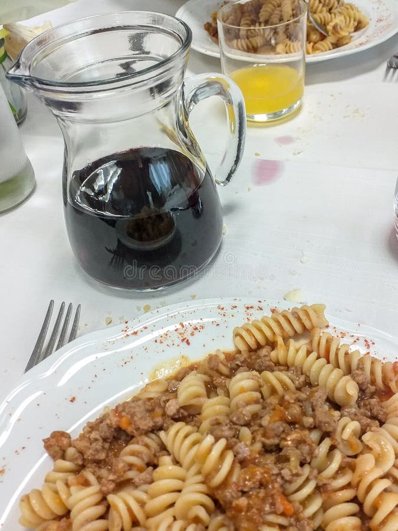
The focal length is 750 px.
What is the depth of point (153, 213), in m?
0.408
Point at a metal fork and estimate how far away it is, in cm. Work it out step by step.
Pixel: (52, 339)
Opposite edges: (24, 372), (78, 304)
Apparent span = sqrt((78 - 24)**2 + (372 - 304)**2) = 87 px
True span ~ 4.8 cm
Distance = focal length * true span / apparent span = 750 * 4.8 / 87 = 41.4 cm
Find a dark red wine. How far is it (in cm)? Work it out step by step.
Pixel: (142, 218)
Opposite edges: (66, 218), (221, 218)
Apparent span = 221 - 66 = 155 px
True span ~ 8.7 cm
Distance = focal length * true span / apparent span = 750 * 8.7 / 155 = 42.1 cm
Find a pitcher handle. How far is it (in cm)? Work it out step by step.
Pixel: (233, 117)
Opposite edges: (207, 74), (236, 171)
Apparent span = sqrt((236 - 207)**2 + (171 - 74)**2) = 101 px
True span ~ 6.0 cm
Distance = focal length * true span / apparent span = 750 * 6.0 / 101 = 44.6 cm
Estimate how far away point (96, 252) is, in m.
0.428
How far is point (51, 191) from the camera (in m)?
0.537
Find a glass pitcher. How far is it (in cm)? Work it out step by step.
Pixel: (132, 146)
Opposite edges: (101, 16), (167, 285)
Apparent span = sqrt((167 - 101)**2 + (285 - 16)**2) = 277 px
True span ~ 15.5 cm
Distance = focal length * true span / apparent span = 750 * 15.5 / 277 = 42.0 cm
